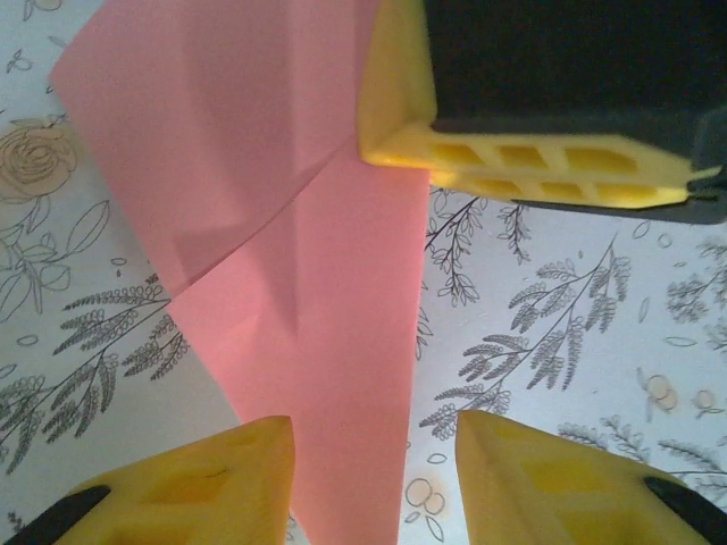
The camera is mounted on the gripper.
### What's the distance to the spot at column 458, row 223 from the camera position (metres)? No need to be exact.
about 0.17 metres

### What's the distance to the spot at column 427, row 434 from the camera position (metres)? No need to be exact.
about 0.15 metres

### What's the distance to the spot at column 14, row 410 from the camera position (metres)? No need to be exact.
about 0.13 metres

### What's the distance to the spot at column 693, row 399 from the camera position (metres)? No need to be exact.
about 0.17 metres

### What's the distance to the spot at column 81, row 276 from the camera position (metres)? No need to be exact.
about 0.14 metres

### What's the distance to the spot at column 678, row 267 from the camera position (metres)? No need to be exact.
about 0.18 metres

